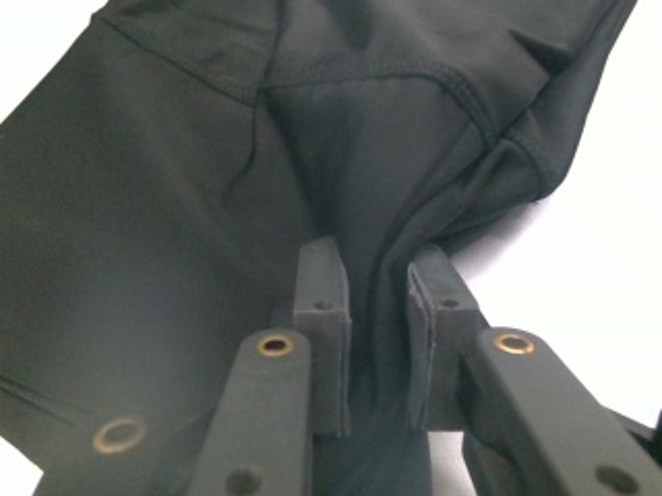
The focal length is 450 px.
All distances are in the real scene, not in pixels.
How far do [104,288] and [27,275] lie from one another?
36 mm

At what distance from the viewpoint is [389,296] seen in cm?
9.5

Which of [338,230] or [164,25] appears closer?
[338,230]

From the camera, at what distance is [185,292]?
0.13 m

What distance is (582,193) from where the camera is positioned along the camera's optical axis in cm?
13.2

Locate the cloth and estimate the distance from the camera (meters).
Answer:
[375,257], 0.099 meters

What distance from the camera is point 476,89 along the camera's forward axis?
128 mm

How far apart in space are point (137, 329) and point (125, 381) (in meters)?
0.01

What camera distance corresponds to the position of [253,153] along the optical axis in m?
0.16

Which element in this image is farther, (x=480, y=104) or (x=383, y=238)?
(x=480, y=104)

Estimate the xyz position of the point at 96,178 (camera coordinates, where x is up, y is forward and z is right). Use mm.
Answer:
(27, 171, -90)

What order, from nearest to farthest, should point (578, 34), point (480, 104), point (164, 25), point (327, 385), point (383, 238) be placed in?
point (327, 385)
point (383, 238)
point (480, 104)
point (578, 34)
point (164, 25)

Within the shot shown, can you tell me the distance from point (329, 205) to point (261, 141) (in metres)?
0.05

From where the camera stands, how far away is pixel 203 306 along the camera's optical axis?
0.412 ft

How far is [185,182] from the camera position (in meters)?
0.16

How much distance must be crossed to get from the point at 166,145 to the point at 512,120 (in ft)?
0.40

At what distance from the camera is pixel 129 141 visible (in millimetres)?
176

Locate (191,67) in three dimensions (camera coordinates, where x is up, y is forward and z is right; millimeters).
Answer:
(76, 187, -58)
